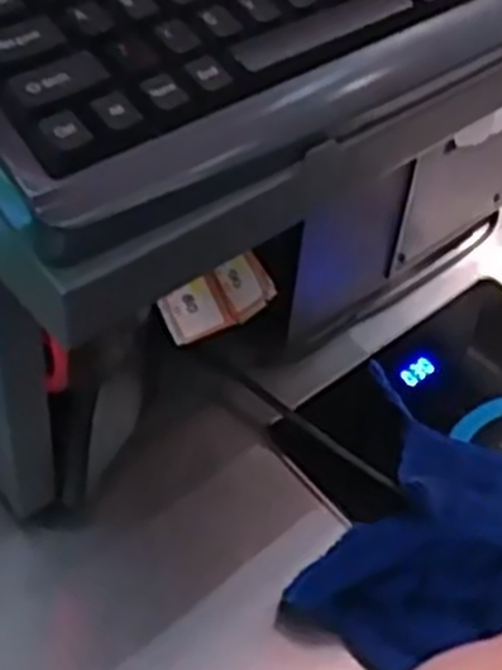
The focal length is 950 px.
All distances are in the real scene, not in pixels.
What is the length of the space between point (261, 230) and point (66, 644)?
224 millimetres

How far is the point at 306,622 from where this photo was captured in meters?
0.472

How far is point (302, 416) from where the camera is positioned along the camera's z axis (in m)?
0.544

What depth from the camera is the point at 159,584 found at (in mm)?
490

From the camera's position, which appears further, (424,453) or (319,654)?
(424,453)

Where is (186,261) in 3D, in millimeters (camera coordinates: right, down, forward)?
(-22, -27, 337)

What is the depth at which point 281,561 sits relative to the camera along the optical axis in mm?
498

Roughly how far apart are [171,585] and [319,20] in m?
0.286

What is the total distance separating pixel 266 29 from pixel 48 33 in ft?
0.261

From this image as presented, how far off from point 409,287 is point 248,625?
24.5 cm

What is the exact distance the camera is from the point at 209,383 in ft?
1.873

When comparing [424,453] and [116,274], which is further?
[424,453]

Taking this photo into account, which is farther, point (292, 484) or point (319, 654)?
point (292, 484)

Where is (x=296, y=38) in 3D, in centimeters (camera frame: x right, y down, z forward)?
(1.7, -11.0, 34.1)

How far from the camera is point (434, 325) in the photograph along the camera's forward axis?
1.981ft

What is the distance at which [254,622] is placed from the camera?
0.478 metres

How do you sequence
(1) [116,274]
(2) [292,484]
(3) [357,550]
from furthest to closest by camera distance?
(2) [292,484], (3) [357,550], (1) [116,274]

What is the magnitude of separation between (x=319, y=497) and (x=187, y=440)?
0.290ft

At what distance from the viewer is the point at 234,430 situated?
575 mm

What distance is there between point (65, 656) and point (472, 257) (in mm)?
351

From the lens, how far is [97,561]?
19.34 inches

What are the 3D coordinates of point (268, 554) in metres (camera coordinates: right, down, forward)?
(0.010, 0.108, 0.501)

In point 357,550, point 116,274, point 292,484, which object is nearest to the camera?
point 116,274
